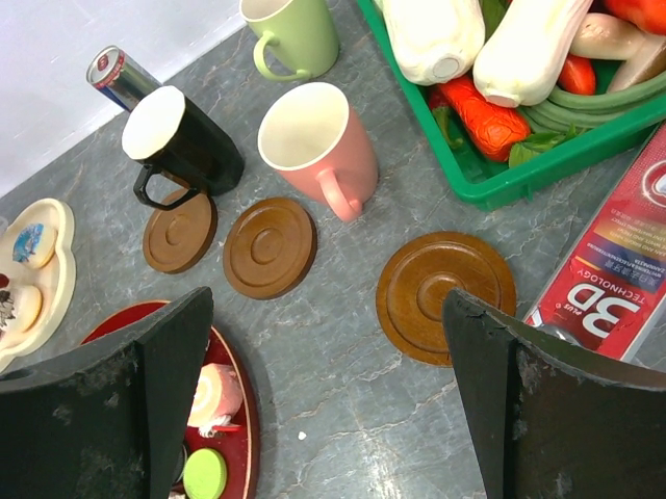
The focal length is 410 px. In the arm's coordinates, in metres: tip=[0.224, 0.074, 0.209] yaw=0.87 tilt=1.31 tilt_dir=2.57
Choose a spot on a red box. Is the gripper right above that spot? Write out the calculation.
Red box: pixel (614, 260)
Going straight down, the gripper lands at: (440, 361)
Gap right in the image ~ 0.121 m
Gap up in the image ~ 0.050 m
Image right, in the arm's axes = (cos(yaw), sin(yaw)) = (cos(0.87), sin(0.87)) = (0.645, 0.764)
Image up, in the arm's axes = (-sin(yaw), cos(yaw)) = (-0.764, 0.645)
Move = gap right * image right + gap up * image up = 0.121 * (0.645, 0.764) + 0.050 * (-0.764, 0.645) = (0.040, 0.125) m
Target = tip + move = (0.224, 0.074) + (0.040, 0.125) = (0.264, 0.199) m
Length of the move = sqrt(0.040**2 + 0.125**2) = 0.131 m
Lined up (within 0.02 m)? 0.131 >= 0.02, so no
